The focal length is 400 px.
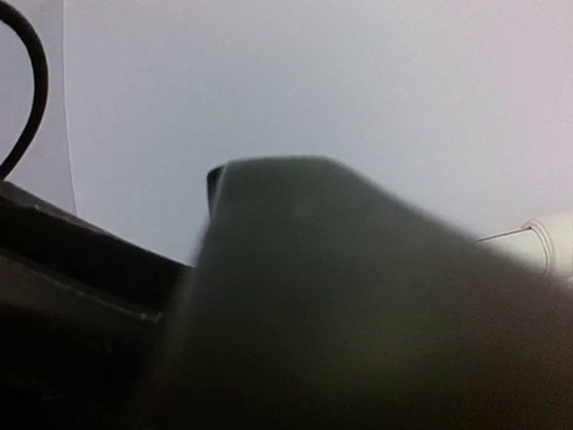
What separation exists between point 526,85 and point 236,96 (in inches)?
15.29

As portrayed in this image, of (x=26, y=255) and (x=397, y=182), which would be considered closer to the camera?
(x=26, y=255)

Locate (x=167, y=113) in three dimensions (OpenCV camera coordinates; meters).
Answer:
(-0.176, -0.150, 0.565)

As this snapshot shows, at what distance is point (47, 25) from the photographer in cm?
57.6

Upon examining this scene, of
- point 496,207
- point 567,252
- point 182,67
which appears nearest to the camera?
point 567,252

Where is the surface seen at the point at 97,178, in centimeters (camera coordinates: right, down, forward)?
(-30.9, -6.1, 60.6)

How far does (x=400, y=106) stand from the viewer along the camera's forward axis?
47.7 centimetres

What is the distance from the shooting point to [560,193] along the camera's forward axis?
1.402ft

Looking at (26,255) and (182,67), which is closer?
(26,255)

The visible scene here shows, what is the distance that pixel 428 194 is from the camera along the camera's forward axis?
47.5 centimetres

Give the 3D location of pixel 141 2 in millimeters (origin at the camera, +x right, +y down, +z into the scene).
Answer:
(-239, -350, 571)

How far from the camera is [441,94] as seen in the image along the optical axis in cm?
46.2

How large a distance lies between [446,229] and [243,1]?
42.3cm

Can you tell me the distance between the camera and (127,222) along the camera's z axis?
594 mm

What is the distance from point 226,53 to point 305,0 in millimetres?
133

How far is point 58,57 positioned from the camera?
604 millimetres

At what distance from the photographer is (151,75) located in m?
0.570

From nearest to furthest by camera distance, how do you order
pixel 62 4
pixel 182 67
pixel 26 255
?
pixel 26 255
pixel 182 67
pixel 62 4

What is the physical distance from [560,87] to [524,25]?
0.309ft

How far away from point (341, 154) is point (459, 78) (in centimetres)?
18.2

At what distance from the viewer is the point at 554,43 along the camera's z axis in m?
0.414

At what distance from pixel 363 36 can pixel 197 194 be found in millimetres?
313

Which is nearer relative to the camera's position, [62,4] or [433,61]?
[433,61]
